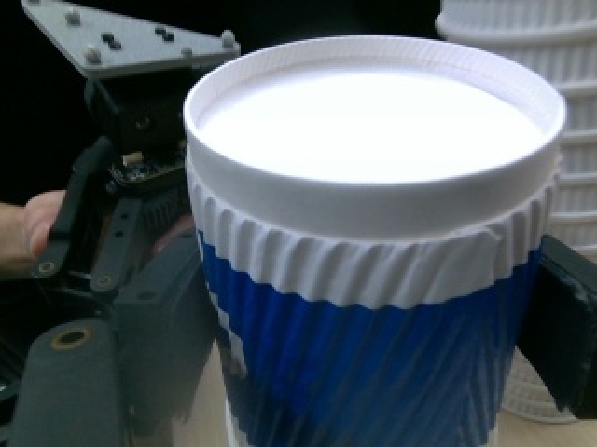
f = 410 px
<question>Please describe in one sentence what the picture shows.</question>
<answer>The picture shows an inverted, ridged paper cup in white and blue between black gripper jaws, with more white cups stacked behind it and part of a hand beside a black mechanical device on the left.</answer>
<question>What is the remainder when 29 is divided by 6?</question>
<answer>The remainder is 5.</answer>
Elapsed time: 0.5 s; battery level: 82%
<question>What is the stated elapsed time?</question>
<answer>0.5 s</answer>
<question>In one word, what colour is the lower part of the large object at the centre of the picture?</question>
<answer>Blue</answer>
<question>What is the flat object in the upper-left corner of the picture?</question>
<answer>A grey triangular plate</answer>
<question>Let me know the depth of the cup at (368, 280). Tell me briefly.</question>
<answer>2.1 inches from the camera.</answer>
